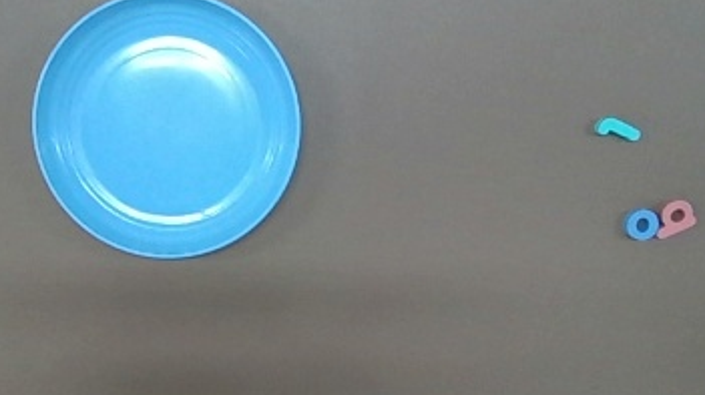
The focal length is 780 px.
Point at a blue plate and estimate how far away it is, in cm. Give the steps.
Pixel: (165, 123)
Edge pixels: (71, 29), (263, 220)
Span in the image = sqrt((263 - 71)^2 + (220 - 29)^2) = 271 px
True span: about 19.9 cm
Distance = focal length * true span / span in the image = 780 * 19.9 / 271 = 57.3 cm
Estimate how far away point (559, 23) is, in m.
0.589
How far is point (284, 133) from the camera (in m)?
0.584
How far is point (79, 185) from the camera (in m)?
0.592
